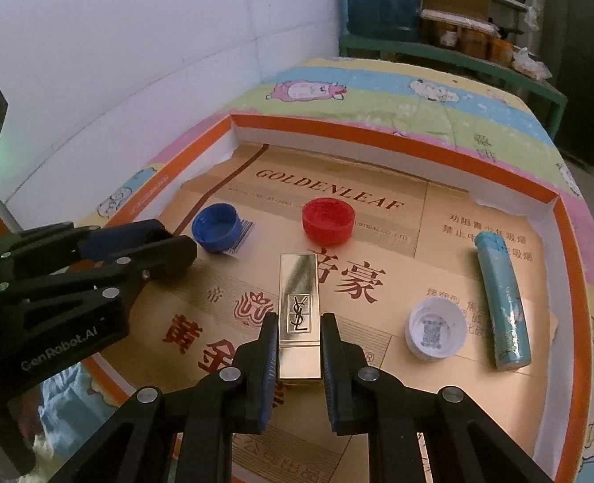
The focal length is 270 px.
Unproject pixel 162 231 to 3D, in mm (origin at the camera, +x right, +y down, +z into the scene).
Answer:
(-85, -7, 158)

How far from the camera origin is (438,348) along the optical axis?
106mm

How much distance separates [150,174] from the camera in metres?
0.244

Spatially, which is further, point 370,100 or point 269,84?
point 269,84

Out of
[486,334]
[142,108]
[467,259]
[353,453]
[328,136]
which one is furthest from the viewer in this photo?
[142,108]

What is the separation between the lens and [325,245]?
156 mm

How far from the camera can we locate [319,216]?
0.525 ft

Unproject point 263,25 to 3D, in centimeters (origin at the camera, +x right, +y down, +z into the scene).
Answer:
(-6.2, -39.3, 38.1)

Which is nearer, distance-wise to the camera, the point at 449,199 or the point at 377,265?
the point at 377,265

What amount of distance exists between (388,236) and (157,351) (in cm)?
15.0

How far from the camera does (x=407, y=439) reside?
4.9 centimetres

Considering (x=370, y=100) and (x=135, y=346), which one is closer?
(x=135, y=346)

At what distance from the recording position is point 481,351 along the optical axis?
0.352ft

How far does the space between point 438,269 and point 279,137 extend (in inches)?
6.76

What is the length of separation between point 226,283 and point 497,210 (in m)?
0.199

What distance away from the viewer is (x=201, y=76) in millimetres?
309

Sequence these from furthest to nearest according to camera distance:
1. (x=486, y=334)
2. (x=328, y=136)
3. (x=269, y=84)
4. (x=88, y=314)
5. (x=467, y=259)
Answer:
1. (x=269, y=84)
2. (x=328, y=136)
3. (x=467, y=259)
4. (x=486, y=334)
5. (x=88, y=314)

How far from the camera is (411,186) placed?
191 mm

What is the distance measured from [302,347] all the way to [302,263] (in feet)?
0.130

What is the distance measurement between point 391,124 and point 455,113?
0.391ft

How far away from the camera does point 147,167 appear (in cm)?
25.9

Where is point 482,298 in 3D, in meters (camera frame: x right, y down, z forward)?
(0.104, 0.031, 0.125)

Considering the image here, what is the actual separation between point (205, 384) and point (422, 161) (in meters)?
0.198
